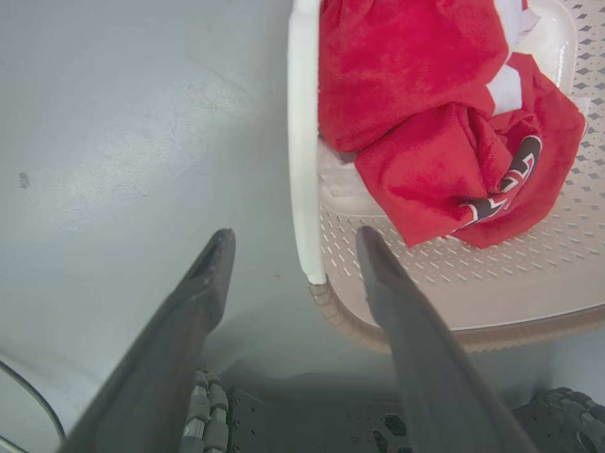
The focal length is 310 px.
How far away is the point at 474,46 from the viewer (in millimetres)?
169

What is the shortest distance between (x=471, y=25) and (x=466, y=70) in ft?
0.077

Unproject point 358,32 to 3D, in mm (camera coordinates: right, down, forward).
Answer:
(32, -112, 172)

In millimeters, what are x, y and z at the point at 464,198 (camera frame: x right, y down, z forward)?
(116, -20, 219)

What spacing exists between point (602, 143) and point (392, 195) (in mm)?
217

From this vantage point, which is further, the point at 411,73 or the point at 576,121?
the point at 576,121

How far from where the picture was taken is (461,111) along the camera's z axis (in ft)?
0.639

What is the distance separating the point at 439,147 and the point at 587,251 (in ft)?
0.571

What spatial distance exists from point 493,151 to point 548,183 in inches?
4.12

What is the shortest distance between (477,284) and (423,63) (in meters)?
0.170

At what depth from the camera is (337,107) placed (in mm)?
201

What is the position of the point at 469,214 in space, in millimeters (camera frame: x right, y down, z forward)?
(117, -8, 214)

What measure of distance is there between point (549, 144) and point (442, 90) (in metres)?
0.155

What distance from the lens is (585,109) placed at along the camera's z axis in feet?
0.872

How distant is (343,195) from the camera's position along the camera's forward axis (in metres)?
0.252

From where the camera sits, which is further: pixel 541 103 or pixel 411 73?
pixel 541 103

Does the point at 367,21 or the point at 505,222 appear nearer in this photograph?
the point at 367,21

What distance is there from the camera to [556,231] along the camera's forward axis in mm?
272

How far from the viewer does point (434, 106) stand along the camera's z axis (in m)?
0.195

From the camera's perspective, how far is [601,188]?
0.859 feet

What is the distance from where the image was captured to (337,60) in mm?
181
